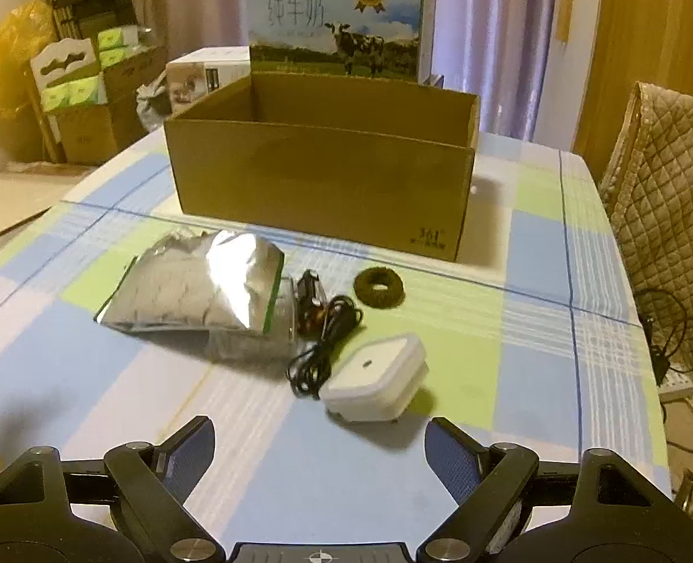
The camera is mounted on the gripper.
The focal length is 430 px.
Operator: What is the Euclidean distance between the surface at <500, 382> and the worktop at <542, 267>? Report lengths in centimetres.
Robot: ~18.0 centimetres
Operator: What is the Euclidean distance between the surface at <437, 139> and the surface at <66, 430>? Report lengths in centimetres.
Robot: ~55.1 centimetres
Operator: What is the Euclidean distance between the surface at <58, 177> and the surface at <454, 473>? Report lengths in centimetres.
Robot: ~159.8 centimetres
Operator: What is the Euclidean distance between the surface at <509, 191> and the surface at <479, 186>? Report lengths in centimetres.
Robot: ~4.4 centimetres
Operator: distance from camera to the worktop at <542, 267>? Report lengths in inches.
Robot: The depth is 17.7 inches.
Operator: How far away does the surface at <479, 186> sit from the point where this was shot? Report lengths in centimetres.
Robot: Roughly 58.5 centimetres.
